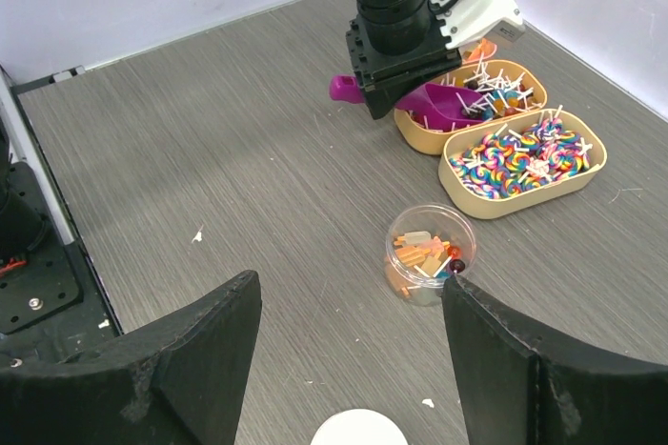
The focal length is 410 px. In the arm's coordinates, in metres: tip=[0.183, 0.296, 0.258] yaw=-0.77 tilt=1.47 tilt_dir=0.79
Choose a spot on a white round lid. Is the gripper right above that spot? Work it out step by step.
White round lid: at (359, 434)
Spot straight below the gripper: (339, 411)
Offset right in the image ≈ 0.017 m
Offset up in the image ≈ -0.016 m
Image right, in the arm's axes = (cos(yaw), sin(yaw)) = (cos(-0.77), sin(-0.77)) = (0.718, -0.696)
Image up, in the arm's axes = (-sin(yaw), cos(yaw)) = (0.696, 0.718)
Move = offset right × image right + offset up × image up = 0.017 × (0.718, -0.696) + (-0.016) × (0.696, 0.718) = (0.001, -0.023) m
New position = tip + move = (0.183, 0.296) + (0.001, -0.023) = (0.184, 0.273) m
Length of the move = √(0.001² + (-0.023)²) = 0.023 m
Lined up (within 0.02 m)? 0.023 ≥ 0.02, so no
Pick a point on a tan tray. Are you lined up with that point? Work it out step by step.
Tan tray: at (483, 209)
Spot straight below the gripper: (339, 411)
Offset right in the image ≈ 0.149 m
Offset up in the image ≈ 0.199 m
Image right, in the arm's axes = (cos(yaw), sin(yaw)) = (cos(-0.77), sin(-0.77)) = (0.718, -0.696)
Image up, in the arm's axes = (-sin(yaw), cos(yaw)) = (0.696, 0.718)
Move = offset right × image right + offset up × image up = 0.149 × (0.718, -0.696) + 0.199 × (0.696, 0.718) = (0.245, 0.039) m
New position = tip + move = (0.183, 0.296) + (0.245, 0.039) = (0.428, 0.335) m
Length of the move = √(0.245² + 0.039²) = 0.248 m
Lined up (within 0.02 m)? 0.248 ≥ 0.02, so no
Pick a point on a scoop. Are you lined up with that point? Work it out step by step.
Scoop: at (433, 100)
Spot straight below the gripper: (339, 411)
Offset right in the image ≈ 0.104 m
Offset up in the image ≈ 0.342 m
Image right, in the arm's axes = (cos(yaw), sin(yaw)) = (cos(-0.77), sin(-0.77)) = (0.718, -0.696)
Image up, in the arm's axes = (-sin(yaw), cos(yaw)) = (0.696, 0.718)
Move = offset right × image right + offset up × image up = 0.104 × (0.718, -0.696) + 0.342 × (0.696, 0.718) = (0.313, 0.173) m
New position = tip + move = (0.183, 0.296) + (0.313, 0.173) = (0.496, 0.469) m
Length of the move = √(0.313² + 0.173²) = 0.358 m
Lined up (within 0.02 m)? 0.358 ≥ 0.02, so no
